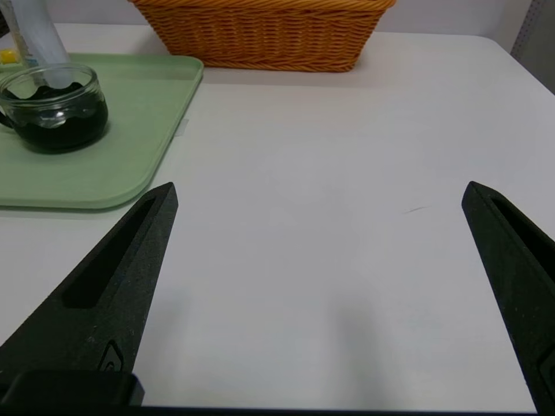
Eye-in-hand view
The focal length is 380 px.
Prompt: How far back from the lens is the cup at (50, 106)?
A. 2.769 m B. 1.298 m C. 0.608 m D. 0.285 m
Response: D

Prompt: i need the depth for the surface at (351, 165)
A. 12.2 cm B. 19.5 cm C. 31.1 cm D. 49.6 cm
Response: C

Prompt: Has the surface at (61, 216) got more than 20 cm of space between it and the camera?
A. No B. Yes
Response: B

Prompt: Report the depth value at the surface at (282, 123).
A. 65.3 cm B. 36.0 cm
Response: B

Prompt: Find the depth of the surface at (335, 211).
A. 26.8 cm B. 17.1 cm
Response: A

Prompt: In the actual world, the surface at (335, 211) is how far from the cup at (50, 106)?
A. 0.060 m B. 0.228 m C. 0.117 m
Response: B

